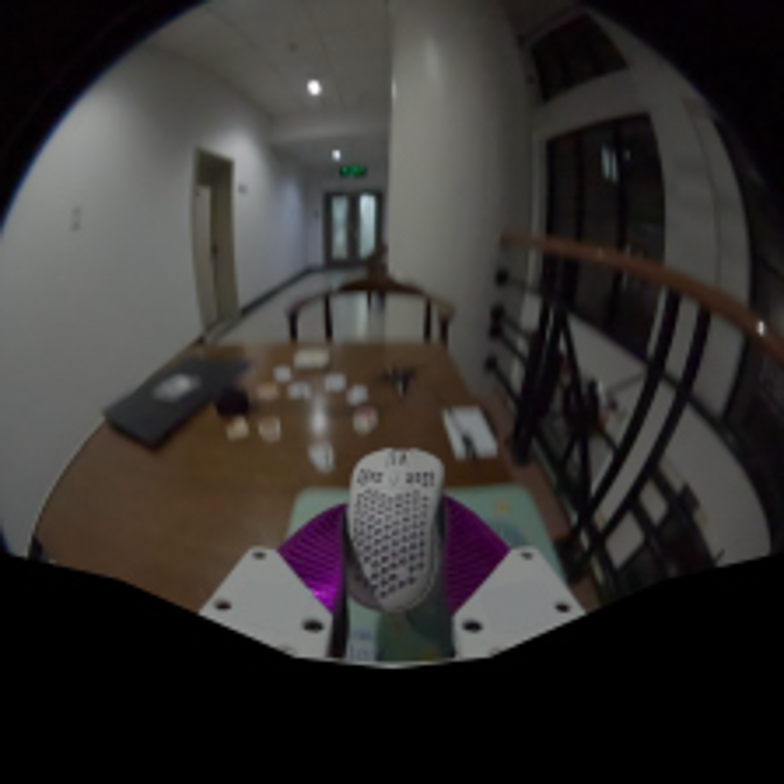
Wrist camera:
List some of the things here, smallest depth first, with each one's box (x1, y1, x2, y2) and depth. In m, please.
green mat: [287, 483, 564, 662], 0.186 m
small white card: [308, 444, 332, 472], 0.381 m
small white card: [228, 416, 248, 441], 0.423 m
small white card: [259, 416, 280, 444], 0.428 m
black laptop: [105, 357, 248, 448], 0.446 m
white notebook: [444, 406, 497, 458], 0.455 m
small white card: [354, 406, 378, 434], 0.462 m
small white card: [346, 385, 368, 406], 0.522 m
small white card: [287, 382, 312, 399], 0.528 m
small white card: [326, 374, 346, 392], 0.552 m
small white card: [273, 364, 294, 385], 0.586 m
wooden chair: [287, 262, 455, 346], 1.327 m

